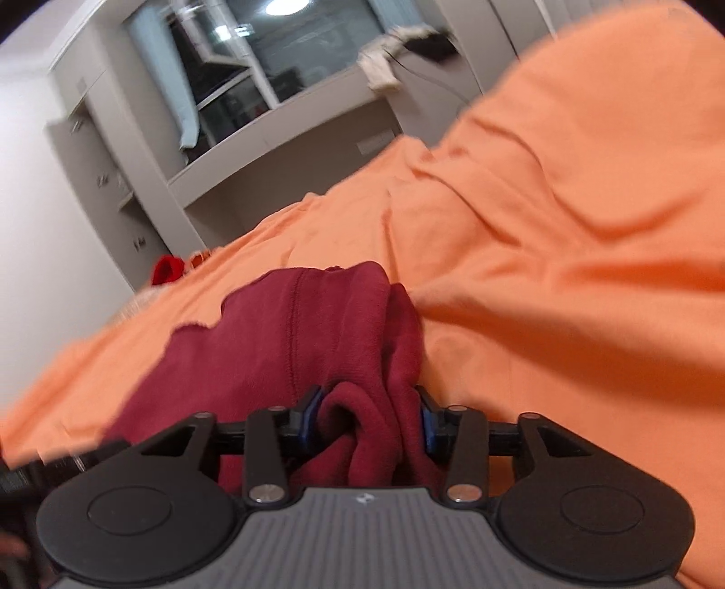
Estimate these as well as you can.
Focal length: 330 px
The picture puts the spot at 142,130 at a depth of 153.8 cm.
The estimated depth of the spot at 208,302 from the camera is 44.9 cm.
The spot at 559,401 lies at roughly 11.8 cm from the camera.
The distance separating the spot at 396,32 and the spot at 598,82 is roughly 177.4 cm.
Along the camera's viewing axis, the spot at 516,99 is 31.0 cm out.
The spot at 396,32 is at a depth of 136.6 cm.
